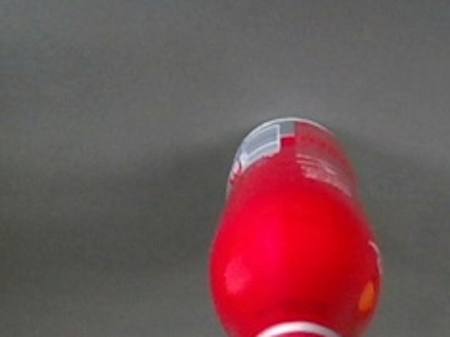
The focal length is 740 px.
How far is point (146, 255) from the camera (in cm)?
32.7
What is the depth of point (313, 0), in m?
0.307
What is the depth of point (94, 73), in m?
0.309
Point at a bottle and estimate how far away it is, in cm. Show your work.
Pixel: (293, 253)
Endpoints: (215, 301), (376, 301)
Size in pixels = 376 - 215 = 161 px
Actual size ≈ 4.3 cm
Distance = focal length * actual size / size in pixels = 740 * 4.3 / 161 = 19.8 cm
